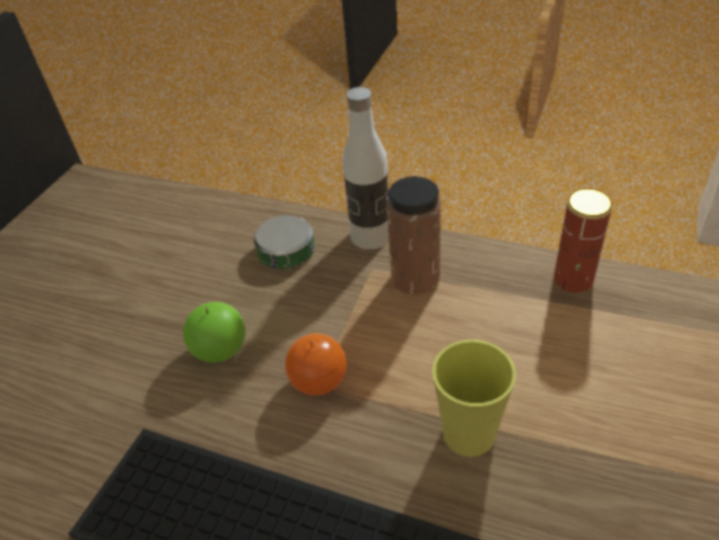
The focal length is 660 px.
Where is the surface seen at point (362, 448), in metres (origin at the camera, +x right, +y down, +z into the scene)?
(0.004, 0.197, 0.725)

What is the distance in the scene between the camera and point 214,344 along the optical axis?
786 mm

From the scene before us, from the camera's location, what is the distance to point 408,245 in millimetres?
822

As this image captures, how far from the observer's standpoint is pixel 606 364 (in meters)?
0.779

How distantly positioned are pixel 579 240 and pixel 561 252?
40mm

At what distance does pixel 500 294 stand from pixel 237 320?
34.5 centimetres

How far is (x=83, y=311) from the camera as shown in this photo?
913 millimetres

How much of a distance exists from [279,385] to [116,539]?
0.238 metres

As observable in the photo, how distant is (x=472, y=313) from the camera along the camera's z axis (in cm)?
85.5

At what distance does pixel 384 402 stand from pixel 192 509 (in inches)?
9.32

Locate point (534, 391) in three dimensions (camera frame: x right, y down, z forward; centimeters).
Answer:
(20.4, 14.2, 76.0)

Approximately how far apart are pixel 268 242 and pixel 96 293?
0.249 meters

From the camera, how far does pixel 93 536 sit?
26.09 inches

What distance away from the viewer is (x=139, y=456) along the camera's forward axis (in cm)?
72.1

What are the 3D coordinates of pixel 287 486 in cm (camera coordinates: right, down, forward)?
(-7.5, 22.3, 68.1)

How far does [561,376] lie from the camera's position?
2.533 ft

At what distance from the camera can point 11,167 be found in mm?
1053

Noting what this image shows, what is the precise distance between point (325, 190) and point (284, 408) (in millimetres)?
1665
